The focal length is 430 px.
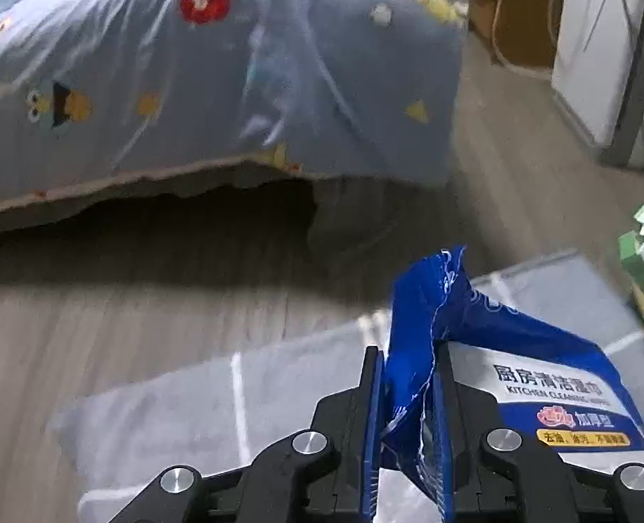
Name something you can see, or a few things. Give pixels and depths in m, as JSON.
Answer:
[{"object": "grey rug", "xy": [184, 421], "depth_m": 0.326}, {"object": "white appliance", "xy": [641, 41], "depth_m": 0.626}, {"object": "blue quilt", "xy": [163, 55], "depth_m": 0.537}]

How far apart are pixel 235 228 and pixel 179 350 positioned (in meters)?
0.28

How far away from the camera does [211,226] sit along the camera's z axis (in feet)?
2.80

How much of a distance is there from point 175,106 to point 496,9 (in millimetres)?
1165

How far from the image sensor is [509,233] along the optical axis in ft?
2.43

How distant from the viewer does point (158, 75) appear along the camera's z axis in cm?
55.4

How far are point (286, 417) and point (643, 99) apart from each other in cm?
96.0

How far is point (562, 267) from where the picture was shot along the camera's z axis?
1.236 ft

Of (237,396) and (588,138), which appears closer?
(237,396)

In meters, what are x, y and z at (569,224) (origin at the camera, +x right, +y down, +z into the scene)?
(0.475, -0.071, 0.736)

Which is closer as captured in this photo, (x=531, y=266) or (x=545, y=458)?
(x=545, y=458)

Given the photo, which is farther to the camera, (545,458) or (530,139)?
(530,139)

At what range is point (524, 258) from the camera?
694 millimetres

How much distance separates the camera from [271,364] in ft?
1.16

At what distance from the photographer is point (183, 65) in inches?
21.33

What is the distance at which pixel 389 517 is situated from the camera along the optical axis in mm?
257

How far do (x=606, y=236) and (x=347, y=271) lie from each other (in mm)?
502

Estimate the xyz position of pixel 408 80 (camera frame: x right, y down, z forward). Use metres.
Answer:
(0.105, -0.233, 0.515)
